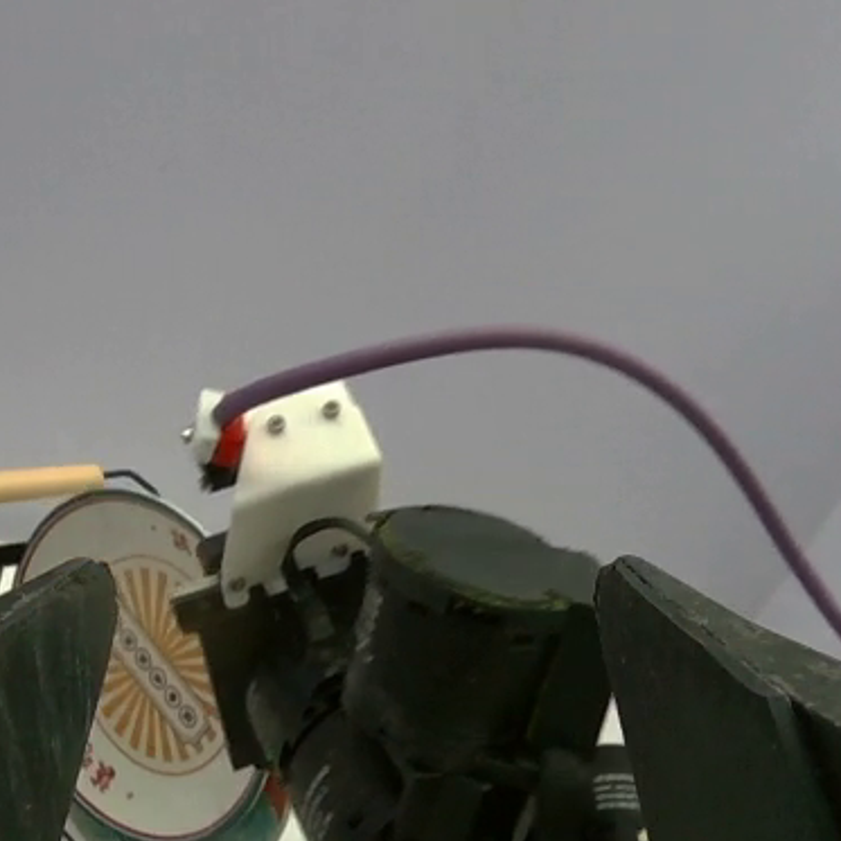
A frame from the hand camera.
Along the tool axis, the cream-orange plate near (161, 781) sits beyond the tool tip by 9.1cm.
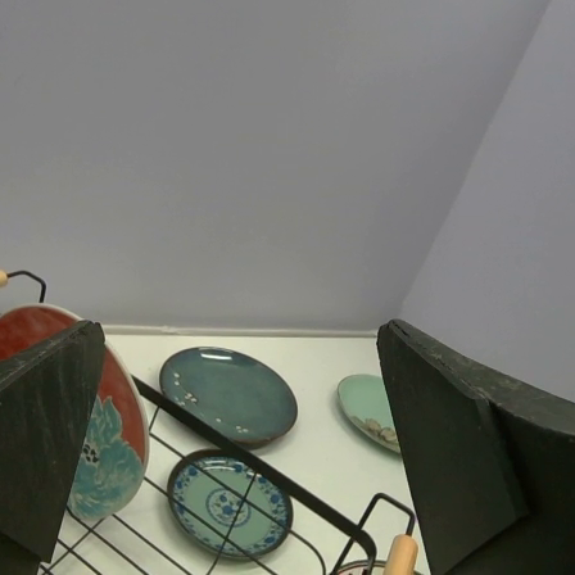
Along the tool axis, the small teal patterned plate near (198, 517) sits beyond the tool tip by 4.3cm.
